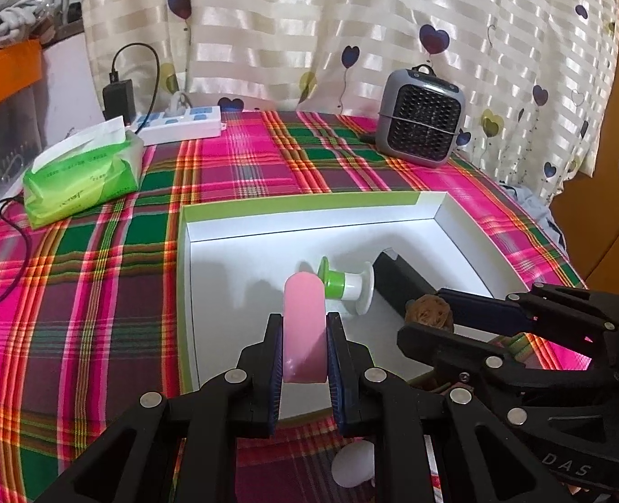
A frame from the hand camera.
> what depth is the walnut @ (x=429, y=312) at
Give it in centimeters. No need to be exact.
The z-distance from the camera to the walnut @ (x=429, y=312) is 13 cm.
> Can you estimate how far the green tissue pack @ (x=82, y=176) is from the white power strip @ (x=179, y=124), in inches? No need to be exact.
Taking depth into account, the white power strip @ (x=179, y=124) and the green tissue pack @ (x=82, y=176) are 7 in apart.
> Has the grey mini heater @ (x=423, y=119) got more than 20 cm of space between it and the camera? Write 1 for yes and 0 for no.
1
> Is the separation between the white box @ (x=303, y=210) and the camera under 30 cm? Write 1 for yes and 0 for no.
1
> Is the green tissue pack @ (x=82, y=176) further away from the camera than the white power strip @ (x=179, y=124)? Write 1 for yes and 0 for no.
0
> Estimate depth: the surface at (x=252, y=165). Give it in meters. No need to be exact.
The surface at (x=252, y=165) sits 0.31 m from the camera.
